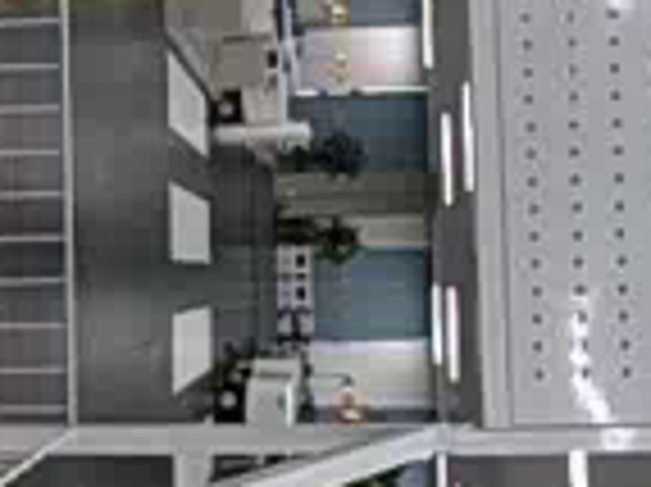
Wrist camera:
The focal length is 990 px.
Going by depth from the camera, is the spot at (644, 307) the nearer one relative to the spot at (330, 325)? Yep.
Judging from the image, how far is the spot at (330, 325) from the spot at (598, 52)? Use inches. 300 in.
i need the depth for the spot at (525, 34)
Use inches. 23 in.
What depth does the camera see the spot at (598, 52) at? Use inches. 23 in.
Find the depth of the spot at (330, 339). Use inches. 322 in.
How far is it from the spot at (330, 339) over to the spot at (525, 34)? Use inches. 301 in.
